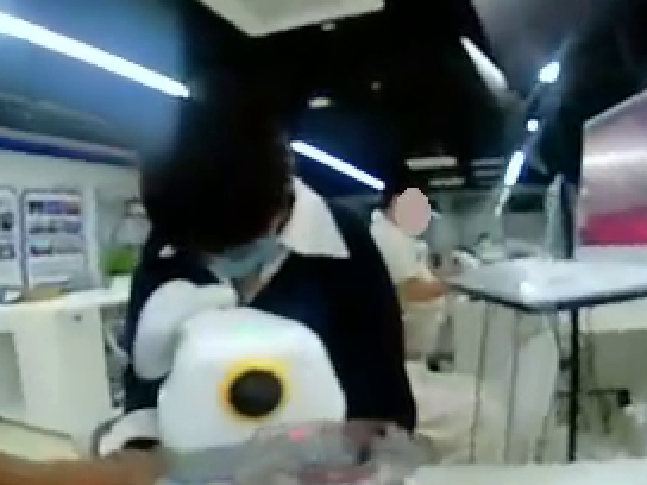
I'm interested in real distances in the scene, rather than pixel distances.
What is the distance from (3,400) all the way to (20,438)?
1.160ft

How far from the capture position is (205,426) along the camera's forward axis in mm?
188

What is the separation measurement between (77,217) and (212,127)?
5486mm

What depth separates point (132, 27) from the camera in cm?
313.8

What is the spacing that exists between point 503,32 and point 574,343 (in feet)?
3.40

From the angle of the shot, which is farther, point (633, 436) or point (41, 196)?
point (41, 196)

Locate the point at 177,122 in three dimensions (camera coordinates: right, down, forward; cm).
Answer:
(-16.9, -14.2, 55.4)

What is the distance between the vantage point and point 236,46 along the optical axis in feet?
12.28

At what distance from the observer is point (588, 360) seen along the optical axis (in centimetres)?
197.2

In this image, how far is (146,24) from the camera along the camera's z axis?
314.7 centimetres

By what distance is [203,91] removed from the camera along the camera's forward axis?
0.56m

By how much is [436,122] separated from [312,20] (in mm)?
2829

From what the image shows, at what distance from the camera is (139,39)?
131.79 inches

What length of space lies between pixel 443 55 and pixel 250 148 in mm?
4016

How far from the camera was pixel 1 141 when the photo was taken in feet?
14.75

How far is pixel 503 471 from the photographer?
43.2 cm

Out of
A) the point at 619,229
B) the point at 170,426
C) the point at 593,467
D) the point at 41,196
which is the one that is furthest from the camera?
the point at 41,196

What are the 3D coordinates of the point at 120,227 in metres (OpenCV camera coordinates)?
(-2.498, -0.226, 5.799)

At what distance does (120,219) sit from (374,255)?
568.8 cm

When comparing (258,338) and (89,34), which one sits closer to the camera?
(258,338)

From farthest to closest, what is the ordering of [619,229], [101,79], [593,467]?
1. [101,79]
2. [619,229]
3. [593,467]

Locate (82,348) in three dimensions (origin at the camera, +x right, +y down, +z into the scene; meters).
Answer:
(-1.446, 0.605, 2.687)

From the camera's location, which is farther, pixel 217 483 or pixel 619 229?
pixel 619 229
